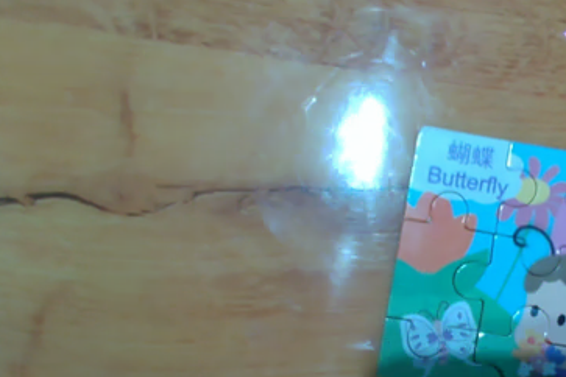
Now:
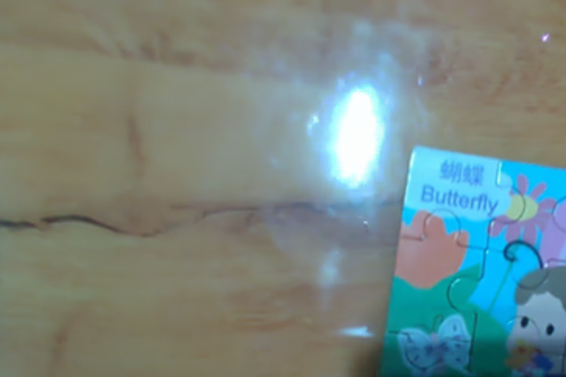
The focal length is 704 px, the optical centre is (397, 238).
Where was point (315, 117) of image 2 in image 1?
[314, 98]
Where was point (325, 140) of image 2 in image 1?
[323, 122]
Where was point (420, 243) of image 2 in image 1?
[425, 226]
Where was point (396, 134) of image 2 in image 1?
[399, 117]
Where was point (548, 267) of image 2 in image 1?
[560, 253]
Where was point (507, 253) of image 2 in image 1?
[517, 238]
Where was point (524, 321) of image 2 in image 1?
[534, 310]
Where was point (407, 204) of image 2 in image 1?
[413, 186]
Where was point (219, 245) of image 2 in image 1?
[209, 227]
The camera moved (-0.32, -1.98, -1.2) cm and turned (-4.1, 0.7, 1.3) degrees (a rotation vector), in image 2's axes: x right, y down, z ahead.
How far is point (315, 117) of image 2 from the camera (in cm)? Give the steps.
Same point in image 1: (314, 98)
Lens distortion: small
Corrected for the turn = (314, 98) rotated by (4.1, -0.7, -1.3) degrees = (300, 47)
Disparity in y = 47 - 117 = -70 px
Pixels from centre = 47 - 238 = -191 px
Depth = (focal length · move down - pixels from centre · move ahead) / disparity = (704 · (-1.98) - (-191) · (-1.2)) / (-70) = (-1393.92 - 229.2) / (-70) = -1623.12 / (-70) = 23.2 cm
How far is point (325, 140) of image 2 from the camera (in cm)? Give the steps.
Same point in image 1: (323, 122)
Lens distortion: small
Corrected for the turn = (323, 122) rotated by (4.1, -0.7, -1.3) degrees = (310, 71)
Disparity in y = 71 - 140 = -69 px
Pixels from centre = 71 - 238 = -167 px
Depth = (focal length · move down - pixels from centre · move ahead) / disparity = (704 · (-1.98) - (-167) · (-1.2)) / (-69) = (-1393.92 - 200.4) / (-69) = -1594.32 / (-69) = 23.1 cm
